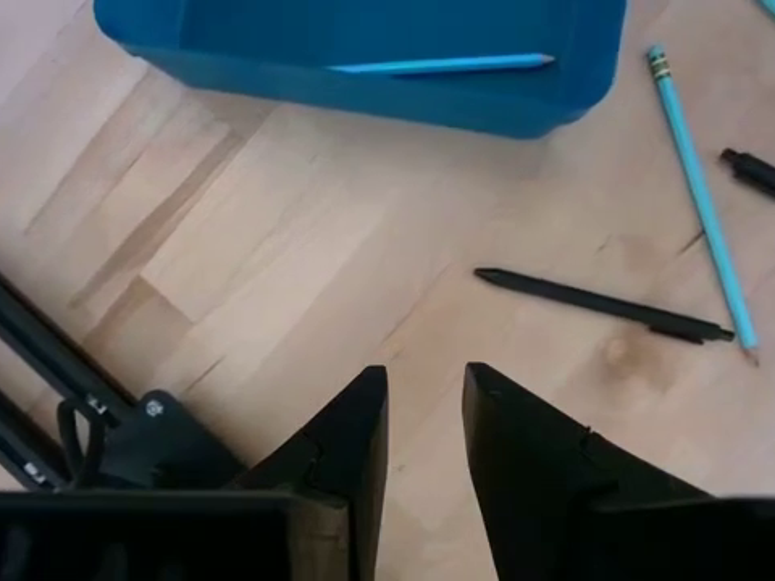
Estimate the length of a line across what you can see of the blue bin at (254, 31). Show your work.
Real span ~ 23.8 cm
Edge pixels: (160, 69), (614, 69)
Span in the image = 614 - 160 = 454 px
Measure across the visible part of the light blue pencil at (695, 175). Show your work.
Real span ~ 19.0 cm
Edge pixels: (653, 46), (756, 364)
Span in the image = sqrt((756 - 653)**2 + (364 - 46)**2) = 334 px
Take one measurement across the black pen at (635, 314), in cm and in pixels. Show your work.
Real span ~ 14.6 cm
Edge pixels: (474, 272), (730, 340)
Span in the image = sqrt((730 - 474)**2 + (340 - 272)**2) = 265 px
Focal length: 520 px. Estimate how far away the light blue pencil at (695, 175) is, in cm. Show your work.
Depth = focal length * real span / span in the image = 520 * 19.0 / 334 = 29.6 cm
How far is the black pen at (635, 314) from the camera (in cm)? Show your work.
Depth = focal length * real span / span in the image = 520 * 14.6 / 265 = 28.6 cm
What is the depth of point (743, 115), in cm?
29.6
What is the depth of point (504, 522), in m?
0.08
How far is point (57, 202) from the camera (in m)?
0.33
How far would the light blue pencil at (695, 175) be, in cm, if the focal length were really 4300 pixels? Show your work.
Depth = focal length * real span / span in the image = 4300 * 19.0 / 334 = 244.6 cm
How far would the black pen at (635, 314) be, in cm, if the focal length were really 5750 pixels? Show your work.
Depth = focal length * real span / span in the image = 5750 * 14.6 / 265 = 316.8 cm
